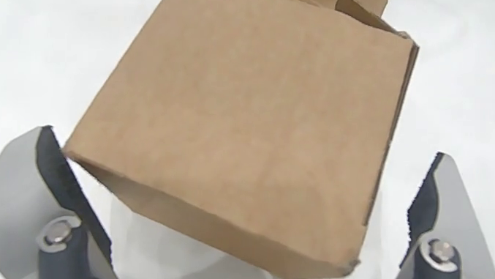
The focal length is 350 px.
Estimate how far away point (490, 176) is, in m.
0.19
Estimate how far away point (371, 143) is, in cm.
10.0
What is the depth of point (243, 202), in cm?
8.8
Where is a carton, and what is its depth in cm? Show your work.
Pixel: (245, 127)
Edge pixels: (134, 40), (386, 155)
Size in pixels = sqrt((386 - 134)^2 + (155 - 40)^2) = 277 px
Real size ≈ 8.1 cm
Depth = focal length * real size / size in pixels = 350 * 8.1 / 277 = 10.2 cm
